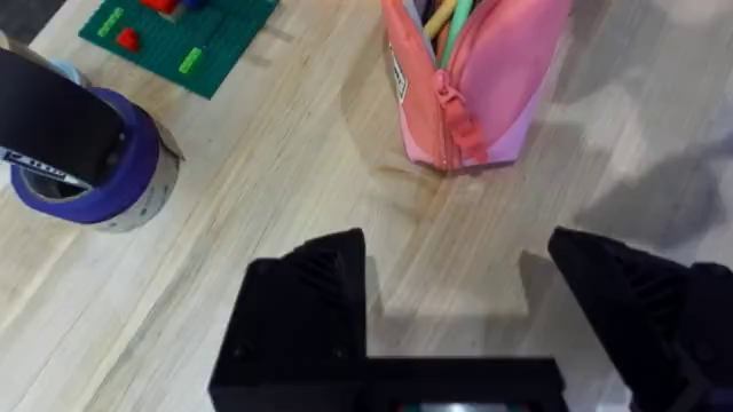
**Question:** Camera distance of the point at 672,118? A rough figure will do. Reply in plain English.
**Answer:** The estimated depth of the point at 672,118 from the camera is 28 centimeters.

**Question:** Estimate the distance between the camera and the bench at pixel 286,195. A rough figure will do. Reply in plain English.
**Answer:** The distance from the camera to the bench at pixel 286,195 is 31 centimeters.

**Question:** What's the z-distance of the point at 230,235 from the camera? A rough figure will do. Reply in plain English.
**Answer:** The z-distance from the camera to the point at 230,235 is 31 centimeters.

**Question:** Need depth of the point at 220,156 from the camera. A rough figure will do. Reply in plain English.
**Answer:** The point at 220,156 lies at roughly 33 centimeters from the camera.

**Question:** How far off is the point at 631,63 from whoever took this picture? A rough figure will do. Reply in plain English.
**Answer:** The point at 631,63 sits 30 centimeters from the camera.

